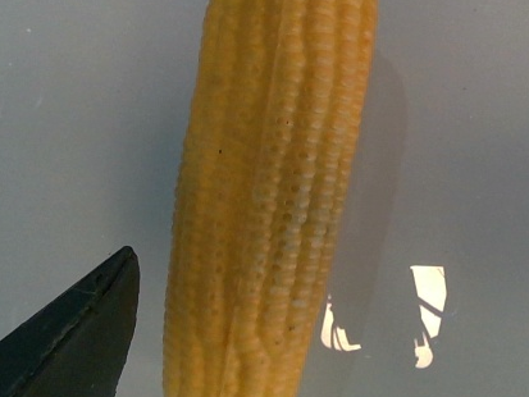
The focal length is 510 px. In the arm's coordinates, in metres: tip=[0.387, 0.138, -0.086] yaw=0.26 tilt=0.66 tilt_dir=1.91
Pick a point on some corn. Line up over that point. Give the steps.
Corn: at (274, 187)
Spot straight below the gripper: (343, 255)
Gap right in the image ≈ -0.018 m
Gap up in the image ≈ 0.018 m
Image right, in the arm's axes = (cos(yaw), sin(yaw)) = (cos(0.26), sin(0.26)) = (0.966, 0.257)
Image up, in the arm's axes = (-sin(yaw), cos(yaw)) = (-0.257, 0.966)
Move = gap right × image right + gap up × image up = -0.018 × (0.966, 0.257) + 0.018 × (-0.257, 0.966) = (-0.022, 0.013) m
Target = tip + move = (0.387, 0.138) + (-0.022, 0.013) = (0.365, 0.151) m
Distance to move = √((-0.022)² + 0.013²) = 0.026 m
Lined up before the move (within 0.02 m)? 0.026 ≥ 0.02, so no
